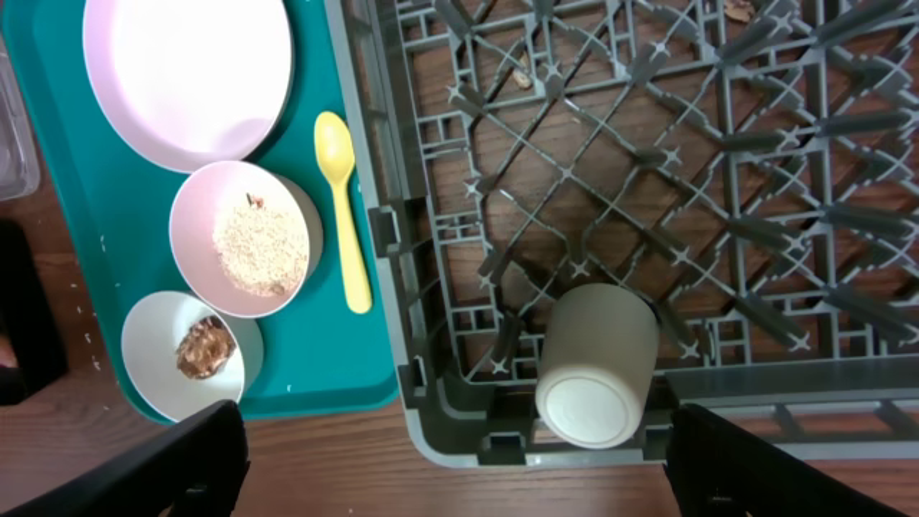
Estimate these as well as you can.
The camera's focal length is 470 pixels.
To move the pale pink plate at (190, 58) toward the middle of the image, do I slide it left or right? right
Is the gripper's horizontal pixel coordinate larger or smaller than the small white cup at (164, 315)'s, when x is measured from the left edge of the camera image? larger
